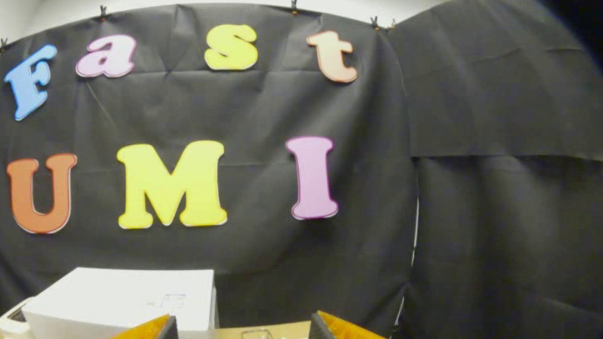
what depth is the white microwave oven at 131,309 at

~356 mm

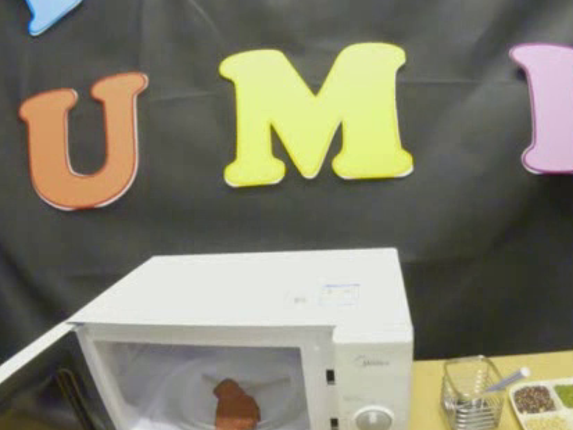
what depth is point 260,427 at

~554 mm

